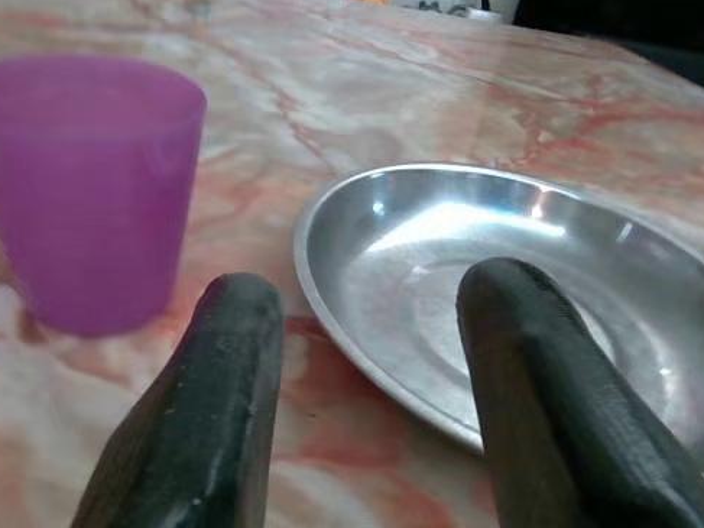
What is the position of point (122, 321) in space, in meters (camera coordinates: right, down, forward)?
(-0.084, 0.021, 0.212)

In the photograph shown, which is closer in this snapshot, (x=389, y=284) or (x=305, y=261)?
(x=305, y=261)

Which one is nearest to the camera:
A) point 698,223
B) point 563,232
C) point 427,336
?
point 427,336

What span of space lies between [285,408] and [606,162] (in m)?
0.37

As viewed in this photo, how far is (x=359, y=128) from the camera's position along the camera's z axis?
43.1 cm

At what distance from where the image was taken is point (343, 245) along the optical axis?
0.857 feet

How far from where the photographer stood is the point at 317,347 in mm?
227

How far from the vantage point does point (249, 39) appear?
1.910 feet

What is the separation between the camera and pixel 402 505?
178 mm

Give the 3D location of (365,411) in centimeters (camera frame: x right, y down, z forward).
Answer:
(0.5, 5.2, 20.5)

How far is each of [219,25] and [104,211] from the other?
1.630ft

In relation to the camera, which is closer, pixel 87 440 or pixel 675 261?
pixel 87 440

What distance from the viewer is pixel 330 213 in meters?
0.26

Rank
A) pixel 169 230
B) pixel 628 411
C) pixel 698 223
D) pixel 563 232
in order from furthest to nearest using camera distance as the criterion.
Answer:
pixel 698 223
pixel 563 232
pixel 169 230
pixel 628 411

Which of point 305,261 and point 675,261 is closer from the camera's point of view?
point 305,261

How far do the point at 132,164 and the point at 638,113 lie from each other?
22.95 inches

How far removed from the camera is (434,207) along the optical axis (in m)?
0.30

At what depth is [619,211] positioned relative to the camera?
299 millimetres

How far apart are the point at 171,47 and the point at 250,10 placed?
0.21m

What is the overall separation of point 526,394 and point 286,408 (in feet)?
0.45

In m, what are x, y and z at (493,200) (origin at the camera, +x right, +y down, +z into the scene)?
(0.074, -0.033, 0.310)

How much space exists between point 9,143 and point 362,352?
0.391 ft

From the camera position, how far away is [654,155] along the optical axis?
506 millimetres
